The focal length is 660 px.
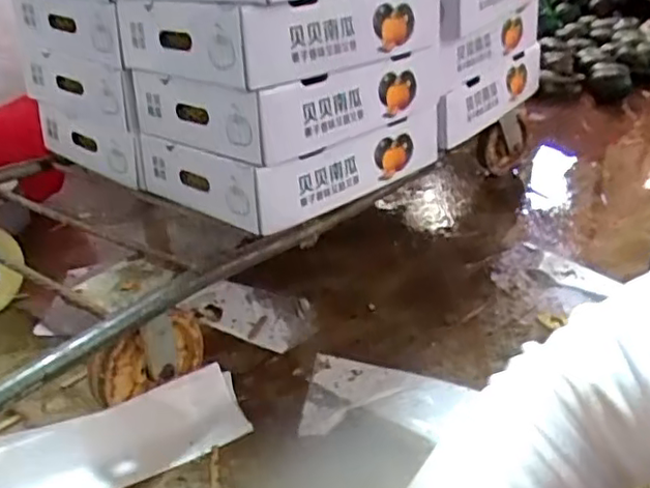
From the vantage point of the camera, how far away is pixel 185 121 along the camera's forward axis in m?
0.832

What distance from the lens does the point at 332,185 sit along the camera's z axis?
32.93 inches

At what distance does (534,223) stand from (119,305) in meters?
0.750

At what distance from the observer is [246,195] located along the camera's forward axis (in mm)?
784

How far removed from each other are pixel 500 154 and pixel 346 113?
1.764ft

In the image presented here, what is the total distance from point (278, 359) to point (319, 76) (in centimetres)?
35.2

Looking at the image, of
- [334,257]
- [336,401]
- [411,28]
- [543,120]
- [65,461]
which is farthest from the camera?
[543,120]

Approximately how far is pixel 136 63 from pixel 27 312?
1.276 feet

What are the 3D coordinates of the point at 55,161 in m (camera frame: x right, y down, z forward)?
(-0.418, -0.128, 1.037)

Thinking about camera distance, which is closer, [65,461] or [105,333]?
[105,333]

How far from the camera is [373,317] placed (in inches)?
35.54

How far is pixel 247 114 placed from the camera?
724 mm

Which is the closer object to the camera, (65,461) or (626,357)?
(626,357)

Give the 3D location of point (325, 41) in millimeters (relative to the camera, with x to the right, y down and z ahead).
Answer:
(1, -229, 756)

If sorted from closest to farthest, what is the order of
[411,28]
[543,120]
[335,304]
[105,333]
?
[105,333], [411,28], [335,304], [543,120]

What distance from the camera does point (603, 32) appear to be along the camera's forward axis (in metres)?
2.159

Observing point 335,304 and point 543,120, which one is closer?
point 335,304

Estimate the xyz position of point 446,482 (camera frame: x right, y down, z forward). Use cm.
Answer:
(5.2, 10.1, 27.9)

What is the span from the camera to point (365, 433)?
71.7 centimetres

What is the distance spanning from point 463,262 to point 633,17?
65.35 inches

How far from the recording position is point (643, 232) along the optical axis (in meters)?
1.078

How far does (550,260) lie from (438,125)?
0.899 ft

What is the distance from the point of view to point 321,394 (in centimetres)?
77.6
